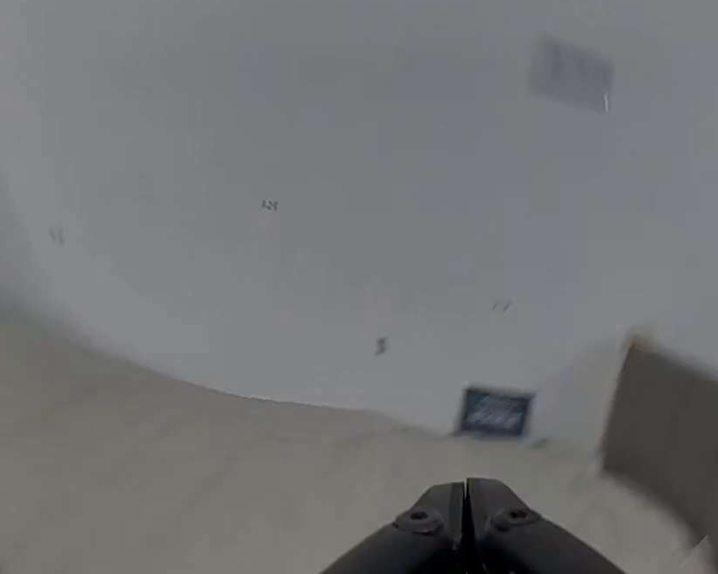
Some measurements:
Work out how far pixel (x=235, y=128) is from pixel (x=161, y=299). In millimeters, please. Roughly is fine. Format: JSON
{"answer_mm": 473}

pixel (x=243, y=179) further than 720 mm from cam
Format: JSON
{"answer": true}

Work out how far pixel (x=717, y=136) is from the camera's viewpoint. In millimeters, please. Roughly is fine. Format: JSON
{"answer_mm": 1059}

